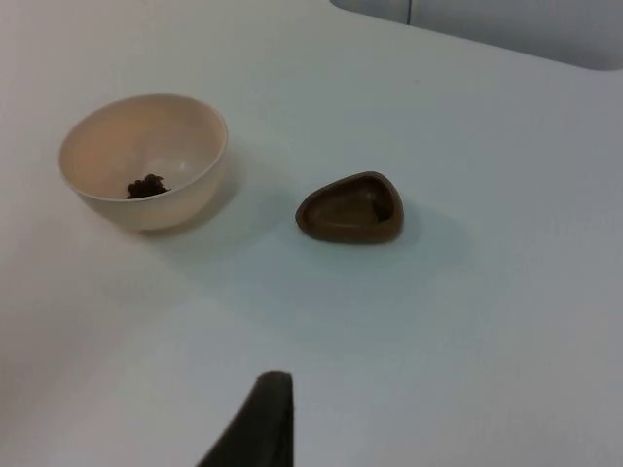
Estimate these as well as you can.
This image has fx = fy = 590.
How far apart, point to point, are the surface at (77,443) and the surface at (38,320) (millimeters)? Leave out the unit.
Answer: 118
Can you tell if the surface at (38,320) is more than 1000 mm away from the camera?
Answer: no
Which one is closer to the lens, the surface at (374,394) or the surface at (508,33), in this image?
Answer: surface at (374,394)
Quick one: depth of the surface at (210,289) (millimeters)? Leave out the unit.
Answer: 494
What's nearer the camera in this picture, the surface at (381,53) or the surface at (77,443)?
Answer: surface at (77,443)
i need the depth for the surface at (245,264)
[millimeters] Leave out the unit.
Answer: 511
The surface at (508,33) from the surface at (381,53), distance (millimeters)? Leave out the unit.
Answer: 162
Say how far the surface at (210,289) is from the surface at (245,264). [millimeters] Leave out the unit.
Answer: 38
